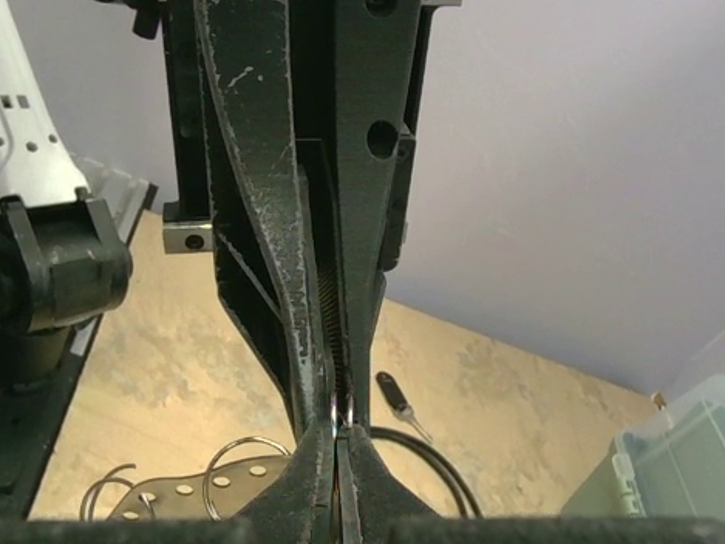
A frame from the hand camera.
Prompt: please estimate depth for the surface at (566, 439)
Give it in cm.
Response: 74.7cm.

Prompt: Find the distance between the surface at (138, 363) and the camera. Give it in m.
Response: 0.540m.

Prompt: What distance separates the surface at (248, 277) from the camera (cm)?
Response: 19.5cm.

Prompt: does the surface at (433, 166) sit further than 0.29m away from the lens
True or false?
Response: True.

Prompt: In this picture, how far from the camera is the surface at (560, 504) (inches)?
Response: 25.9in.

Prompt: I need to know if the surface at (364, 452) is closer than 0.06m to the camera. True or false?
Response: False.

